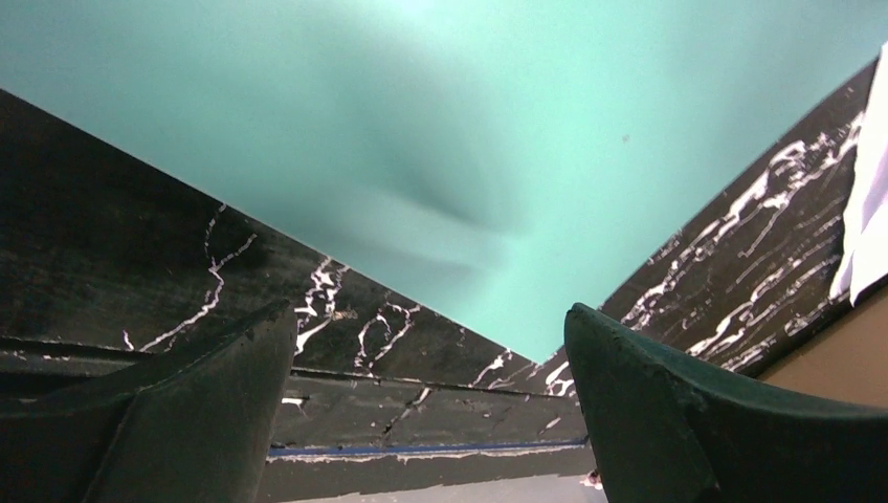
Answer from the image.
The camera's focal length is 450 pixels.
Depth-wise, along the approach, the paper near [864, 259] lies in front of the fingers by 5.9 in.
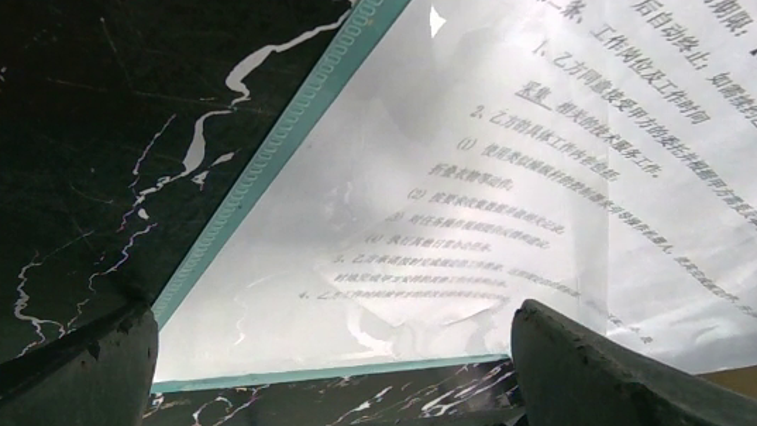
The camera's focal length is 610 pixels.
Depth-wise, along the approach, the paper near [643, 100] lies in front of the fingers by 1.1 in.
